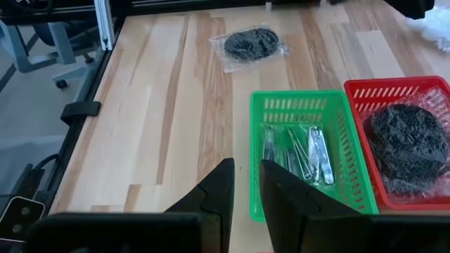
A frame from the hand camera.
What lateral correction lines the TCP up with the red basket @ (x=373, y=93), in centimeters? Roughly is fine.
18 to the right

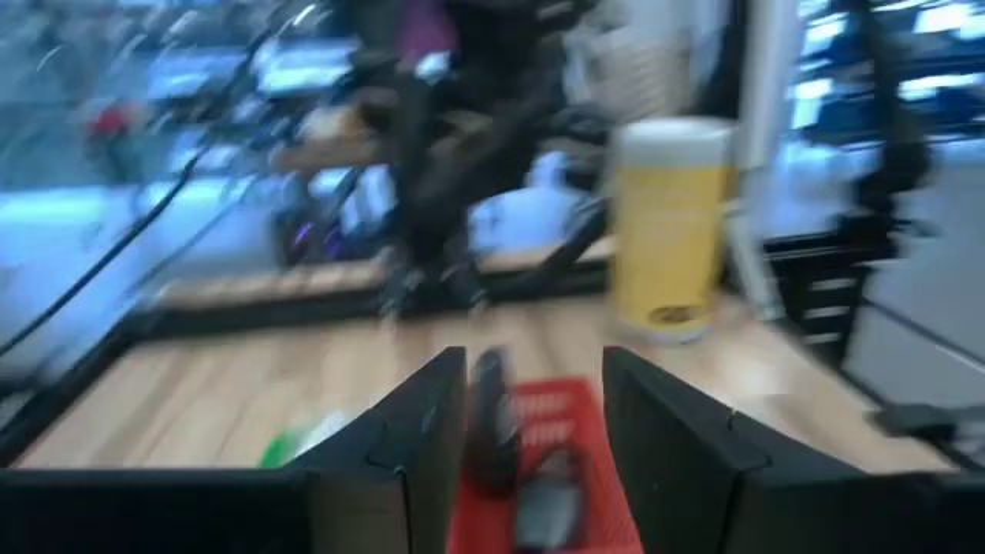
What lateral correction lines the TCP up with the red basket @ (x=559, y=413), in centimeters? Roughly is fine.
4 to the right

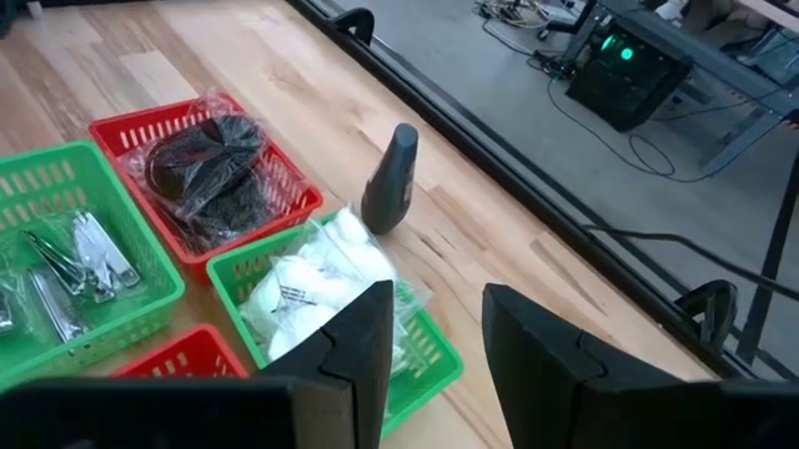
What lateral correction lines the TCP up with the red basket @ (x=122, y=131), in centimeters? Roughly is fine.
23 to the left

